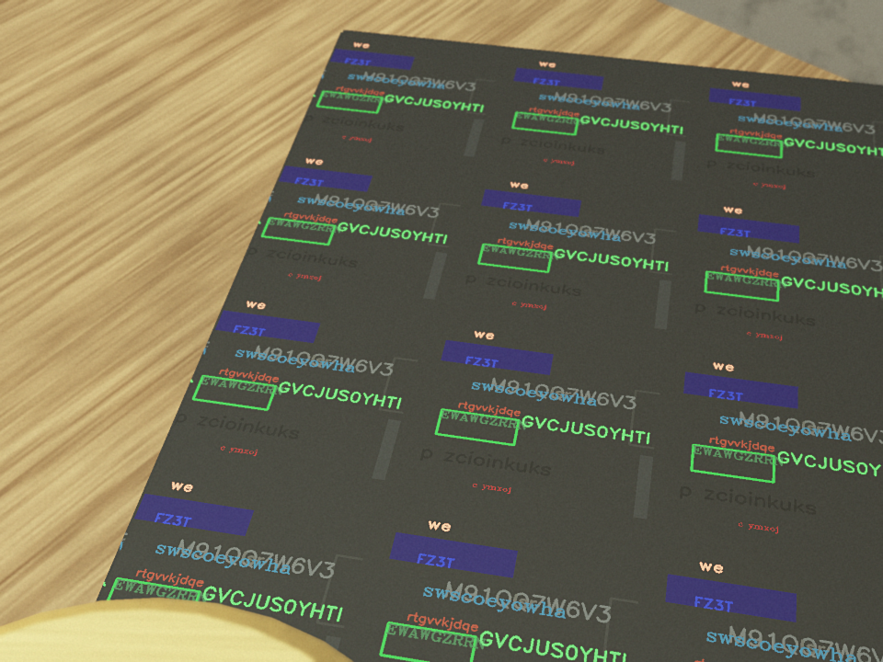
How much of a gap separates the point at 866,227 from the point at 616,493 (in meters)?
0.106

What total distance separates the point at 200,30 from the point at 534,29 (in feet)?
0.337

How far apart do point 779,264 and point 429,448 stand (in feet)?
0.330

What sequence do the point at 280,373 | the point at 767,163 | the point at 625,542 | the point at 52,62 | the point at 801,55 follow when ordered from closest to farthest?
the point at 625,542
the point at 280,373
the point at 767,163
the point at 52,62
the point at 801,55

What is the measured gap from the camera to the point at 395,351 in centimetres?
30.2

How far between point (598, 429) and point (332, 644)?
2.93 inches

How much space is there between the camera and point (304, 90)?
1.284 feet

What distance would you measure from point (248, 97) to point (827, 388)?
18.8cm

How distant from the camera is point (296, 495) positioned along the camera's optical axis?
274mm

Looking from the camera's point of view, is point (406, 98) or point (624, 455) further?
point (406, 98)

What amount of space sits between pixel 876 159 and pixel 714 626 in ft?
0.498

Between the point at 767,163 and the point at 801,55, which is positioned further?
the point at 801,55

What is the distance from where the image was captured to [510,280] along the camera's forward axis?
31.8cm

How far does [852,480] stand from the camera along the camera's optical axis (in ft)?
0.905

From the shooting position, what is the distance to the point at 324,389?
0.294 meters

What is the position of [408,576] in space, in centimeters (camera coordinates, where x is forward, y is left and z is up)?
(26.0, 0.6, -4.8)

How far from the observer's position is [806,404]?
0.290m

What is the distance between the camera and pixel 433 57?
15.02 inches

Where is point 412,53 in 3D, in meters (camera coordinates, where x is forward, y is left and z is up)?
(0.383, 0.008, 0.079)

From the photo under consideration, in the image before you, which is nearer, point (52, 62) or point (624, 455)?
point (624, 455)

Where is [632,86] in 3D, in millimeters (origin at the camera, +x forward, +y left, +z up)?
(371, -53, 68)

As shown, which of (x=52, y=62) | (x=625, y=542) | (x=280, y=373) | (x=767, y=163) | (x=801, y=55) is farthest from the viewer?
(x=801, y=55)

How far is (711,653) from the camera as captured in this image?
9.77 inches
